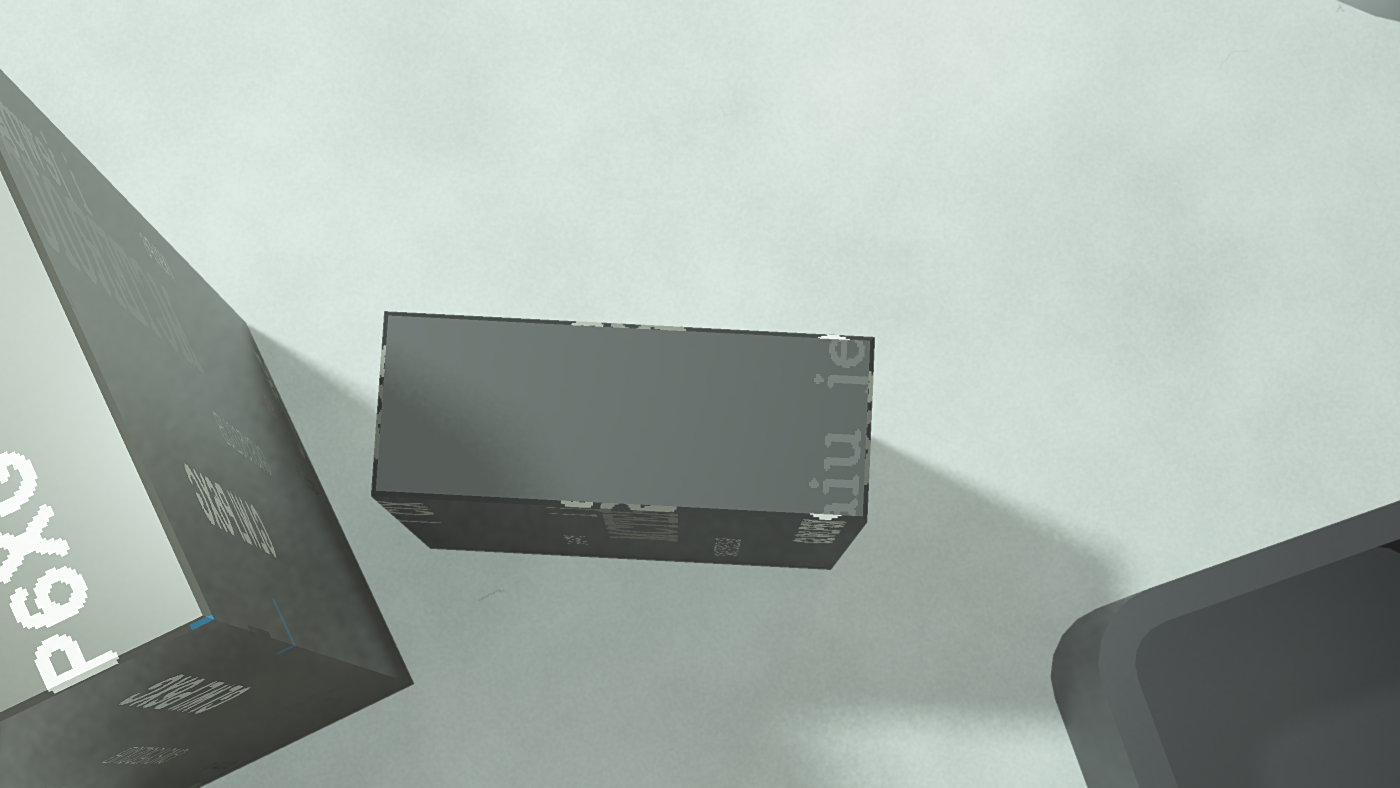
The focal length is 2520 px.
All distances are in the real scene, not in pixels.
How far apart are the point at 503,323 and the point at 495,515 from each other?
0.034m

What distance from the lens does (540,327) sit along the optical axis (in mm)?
382

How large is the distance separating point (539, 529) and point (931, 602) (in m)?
0.088

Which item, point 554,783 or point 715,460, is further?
point 554,783

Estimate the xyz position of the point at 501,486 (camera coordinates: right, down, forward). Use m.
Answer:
(-0.030, 0.014, 0.378)

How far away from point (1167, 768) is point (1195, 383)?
0.301 feet

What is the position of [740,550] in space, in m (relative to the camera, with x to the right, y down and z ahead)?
(0.007, 0.027, 0.438)

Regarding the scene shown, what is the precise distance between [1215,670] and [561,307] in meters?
0.140

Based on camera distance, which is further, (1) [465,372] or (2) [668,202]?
(2) [668,202]

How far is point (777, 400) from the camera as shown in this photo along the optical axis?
381mm

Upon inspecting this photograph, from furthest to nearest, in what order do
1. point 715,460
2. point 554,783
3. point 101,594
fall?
point 554,783, point 715,460, point 101,594

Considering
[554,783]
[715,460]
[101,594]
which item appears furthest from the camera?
[554,783]

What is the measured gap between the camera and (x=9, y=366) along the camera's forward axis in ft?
0.879

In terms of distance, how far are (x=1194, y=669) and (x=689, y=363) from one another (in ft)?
0.449

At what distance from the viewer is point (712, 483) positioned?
0.379 m

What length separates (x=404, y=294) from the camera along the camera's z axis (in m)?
0.477

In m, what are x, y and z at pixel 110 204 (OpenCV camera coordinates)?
(-0.082, -0.026, 0.349)

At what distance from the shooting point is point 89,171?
0.343 metres

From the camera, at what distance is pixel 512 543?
44.8 cm

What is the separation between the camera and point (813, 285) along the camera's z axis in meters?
0.478

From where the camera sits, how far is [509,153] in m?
0.482

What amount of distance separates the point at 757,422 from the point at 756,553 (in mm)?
67

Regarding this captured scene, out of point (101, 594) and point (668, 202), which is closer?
point (101, 594)
